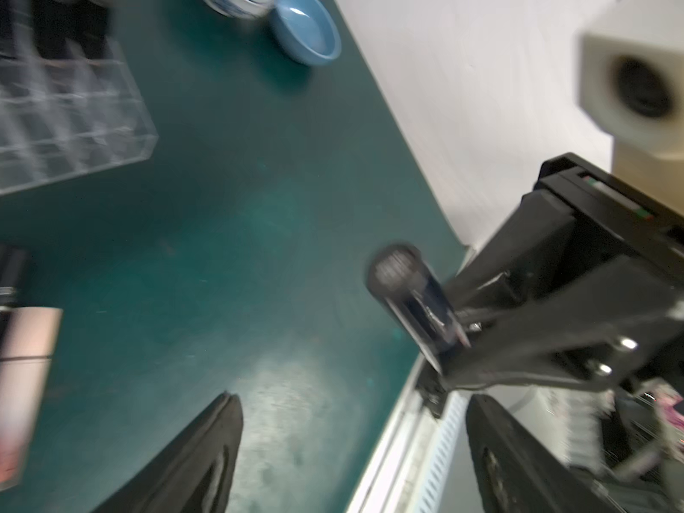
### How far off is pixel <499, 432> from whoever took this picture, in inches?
2.9

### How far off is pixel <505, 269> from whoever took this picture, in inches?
5.0

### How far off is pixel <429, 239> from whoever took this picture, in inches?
22.1

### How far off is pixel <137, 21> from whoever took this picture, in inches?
11.2

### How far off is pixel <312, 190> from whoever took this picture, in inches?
15.2

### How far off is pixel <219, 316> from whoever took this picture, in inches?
10.6

